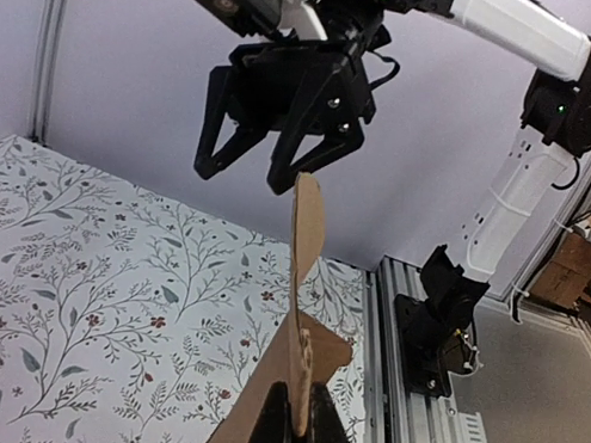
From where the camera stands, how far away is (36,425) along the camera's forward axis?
28.0 cm

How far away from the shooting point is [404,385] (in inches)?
19.14

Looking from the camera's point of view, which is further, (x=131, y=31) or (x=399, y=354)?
(x=131, y=31)

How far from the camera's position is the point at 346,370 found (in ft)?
1.586

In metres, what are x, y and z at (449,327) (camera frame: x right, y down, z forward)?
(0.202, 0.142, 0.500)

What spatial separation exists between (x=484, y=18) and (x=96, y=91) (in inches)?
25.92

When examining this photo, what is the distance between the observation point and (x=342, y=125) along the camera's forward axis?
9.90 inches

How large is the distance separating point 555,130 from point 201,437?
18.67 inches

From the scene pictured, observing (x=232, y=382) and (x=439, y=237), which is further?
(x=439, y=237)

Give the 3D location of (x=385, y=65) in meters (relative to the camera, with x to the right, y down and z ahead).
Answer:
(0.142, -0.245, 0.598)

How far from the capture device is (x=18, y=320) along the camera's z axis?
0.358 m

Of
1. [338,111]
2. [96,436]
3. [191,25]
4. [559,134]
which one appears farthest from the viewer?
[191,25]

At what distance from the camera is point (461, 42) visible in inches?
22.32

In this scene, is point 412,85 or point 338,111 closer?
point 338,111

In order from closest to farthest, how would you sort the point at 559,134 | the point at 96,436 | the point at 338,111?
the point at 338,111 < the point at 96,436 < the point at 559,134

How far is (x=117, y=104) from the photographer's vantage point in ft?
2.219

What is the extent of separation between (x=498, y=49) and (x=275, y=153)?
531mm

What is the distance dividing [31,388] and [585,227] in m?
0.932

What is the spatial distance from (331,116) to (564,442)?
58.5 cm

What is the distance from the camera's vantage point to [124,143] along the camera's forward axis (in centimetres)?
71.0

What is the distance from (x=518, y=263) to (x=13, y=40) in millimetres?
1038

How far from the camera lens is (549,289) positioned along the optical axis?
0.789m

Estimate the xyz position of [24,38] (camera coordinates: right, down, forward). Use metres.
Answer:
(-0.488, -0.317, 0.565)
